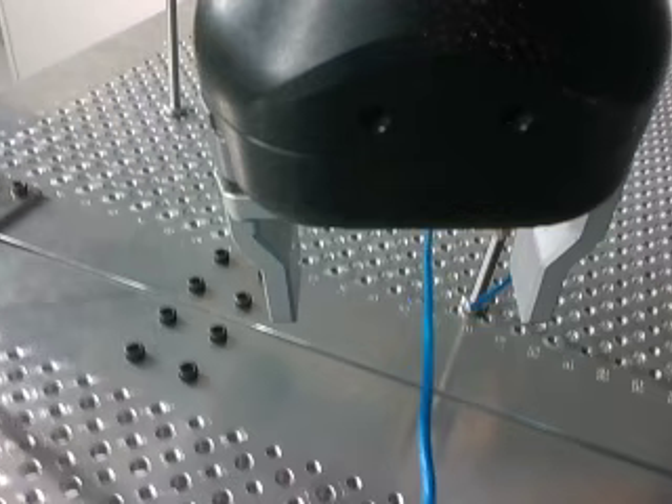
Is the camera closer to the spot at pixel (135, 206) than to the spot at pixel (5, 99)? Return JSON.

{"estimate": true}

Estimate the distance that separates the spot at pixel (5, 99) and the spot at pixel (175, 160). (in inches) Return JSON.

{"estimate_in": 6.2}

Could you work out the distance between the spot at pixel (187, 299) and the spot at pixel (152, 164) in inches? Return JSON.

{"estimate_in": 5.9}

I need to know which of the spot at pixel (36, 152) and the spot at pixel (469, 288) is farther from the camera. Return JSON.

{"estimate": "spot at pixel (36, 152)"}

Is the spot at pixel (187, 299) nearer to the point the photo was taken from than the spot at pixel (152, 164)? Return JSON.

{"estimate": true}

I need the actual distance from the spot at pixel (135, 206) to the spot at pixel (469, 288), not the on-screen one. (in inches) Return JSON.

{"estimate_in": 9.0}

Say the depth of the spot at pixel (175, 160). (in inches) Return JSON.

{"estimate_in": 19.1}

